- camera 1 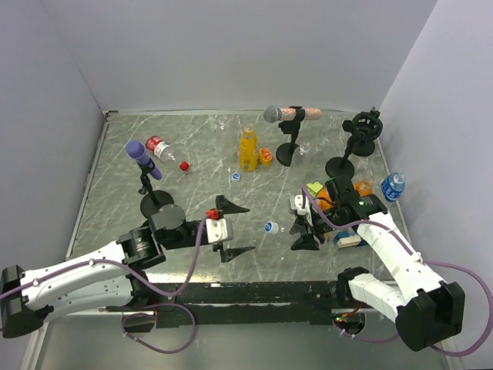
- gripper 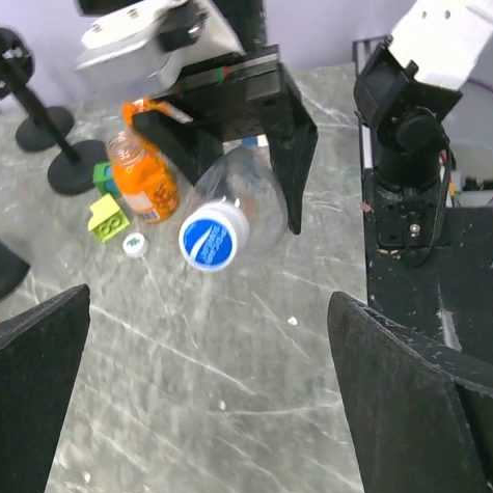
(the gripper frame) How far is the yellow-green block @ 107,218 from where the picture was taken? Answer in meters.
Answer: 0.517 m.
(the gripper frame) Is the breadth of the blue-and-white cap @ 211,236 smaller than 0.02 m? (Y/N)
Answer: N.
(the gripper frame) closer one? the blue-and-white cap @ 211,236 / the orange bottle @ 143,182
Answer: The blue-and-white cap.
